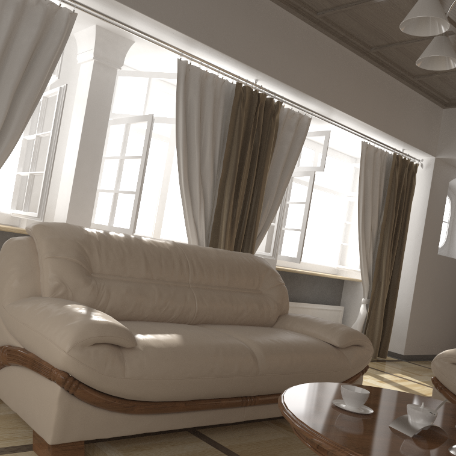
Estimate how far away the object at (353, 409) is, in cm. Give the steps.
Opposite edges: (332, 402), (373, 412)
True size ~ 15.9 cm
Size in pixels = sqrt((373 - 332)**2 + (412 - 402)**2) = 42 px
Focal length ~ 530 px
Depth = focal length * true size / size in pixels = 530 * 15.9 / 42 = 200.6 cm
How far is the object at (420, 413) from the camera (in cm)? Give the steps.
Opposite edges: (444, 399), (410, 437)
True size ~ 17.6 cm
Size in pixels = sqrt((444 - 410)**2 + (437 - 399)**2) = 51 px
Depth = focal length * true size / size in pixels = 530 * 17.6 / 51 = 182.9 cm
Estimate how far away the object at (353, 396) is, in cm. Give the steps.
Opposite edges: (341, 392), (369, 392)
True size ~ 10.9 cm
Size in pixels = 369 - 341 = 28 px
Depth = focal length * true size / size in pixels = 530 * 10.9 / 28 = 206.3 cm
